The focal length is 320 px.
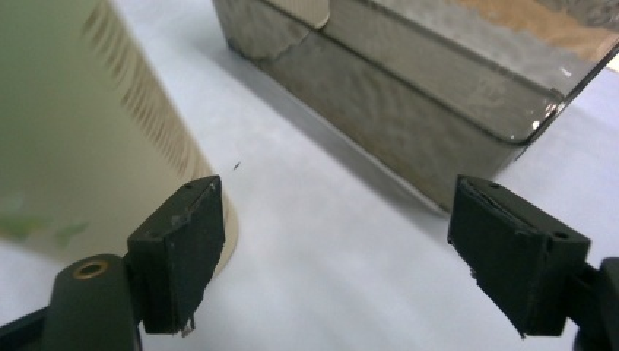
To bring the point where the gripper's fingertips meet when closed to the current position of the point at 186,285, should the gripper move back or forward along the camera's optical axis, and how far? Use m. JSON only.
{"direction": "back", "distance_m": 0.041}

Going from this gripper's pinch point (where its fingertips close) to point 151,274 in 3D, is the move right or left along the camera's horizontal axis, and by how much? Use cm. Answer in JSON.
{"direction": "left", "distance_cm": 4.2}

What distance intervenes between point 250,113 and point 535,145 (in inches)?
8.39

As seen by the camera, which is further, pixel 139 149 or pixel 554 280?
pixel 139 149

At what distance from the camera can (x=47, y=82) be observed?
2.79 inches

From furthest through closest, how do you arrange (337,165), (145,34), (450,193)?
(145,34) → (337,165) → (450,193)

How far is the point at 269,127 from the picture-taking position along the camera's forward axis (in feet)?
0.816

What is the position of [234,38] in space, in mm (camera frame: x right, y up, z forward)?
(-66, 120, 279)

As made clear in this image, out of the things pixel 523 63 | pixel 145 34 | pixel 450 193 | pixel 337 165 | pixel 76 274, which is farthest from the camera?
pixel 145 34

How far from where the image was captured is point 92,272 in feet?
0.206

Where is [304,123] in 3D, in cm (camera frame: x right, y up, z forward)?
(-0.4, 4.0, 24.9)

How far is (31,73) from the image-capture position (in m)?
0.068

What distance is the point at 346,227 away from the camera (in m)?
0.202

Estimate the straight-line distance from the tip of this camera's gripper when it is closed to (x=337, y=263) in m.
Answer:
0.092

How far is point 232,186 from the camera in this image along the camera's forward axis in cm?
22.3

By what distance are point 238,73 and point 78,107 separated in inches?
8.58

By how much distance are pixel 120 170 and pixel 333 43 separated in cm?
12.9

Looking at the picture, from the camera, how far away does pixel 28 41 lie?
0.215 ft

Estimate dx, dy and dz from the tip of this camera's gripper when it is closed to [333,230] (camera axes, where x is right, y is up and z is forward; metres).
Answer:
(0.007, -0.028, 0.089)

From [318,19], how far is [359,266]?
0.734 feet

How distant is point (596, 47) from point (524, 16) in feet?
0.165

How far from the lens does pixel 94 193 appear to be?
0.311ft

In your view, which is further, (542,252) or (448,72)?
(448,72)

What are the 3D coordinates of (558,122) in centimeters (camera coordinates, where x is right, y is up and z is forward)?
(18.5, 3.9, 23.3)

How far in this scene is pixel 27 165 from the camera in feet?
0.253

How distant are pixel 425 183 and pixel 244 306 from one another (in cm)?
12.9
